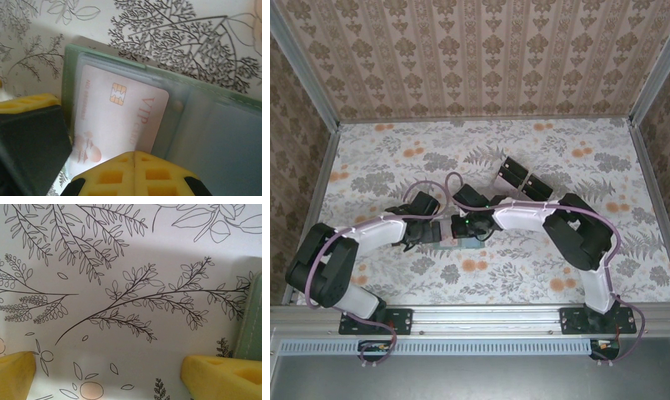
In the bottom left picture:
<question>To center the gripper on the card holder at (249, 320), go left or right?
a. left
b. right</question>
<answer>b. right</answer>
